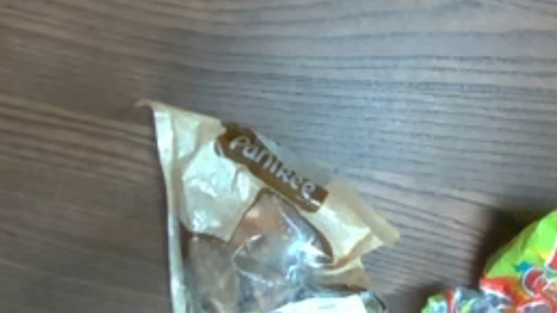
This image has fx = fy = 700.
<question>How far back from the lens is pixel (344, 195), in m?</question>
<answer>0.418</answer>
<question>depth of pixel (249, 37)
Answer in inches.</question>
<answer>16.8</answer>
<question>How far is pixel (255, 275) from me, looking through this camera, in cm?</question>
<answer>39.5</answer>
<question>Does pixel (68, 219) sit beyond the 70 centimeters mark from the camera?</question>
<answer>no</answer>
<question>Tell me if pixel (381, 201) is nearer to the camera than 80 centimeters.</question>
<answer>yes</answer>
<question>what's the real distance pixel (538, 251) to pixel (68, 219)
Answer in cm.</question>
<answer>27.5</answer>
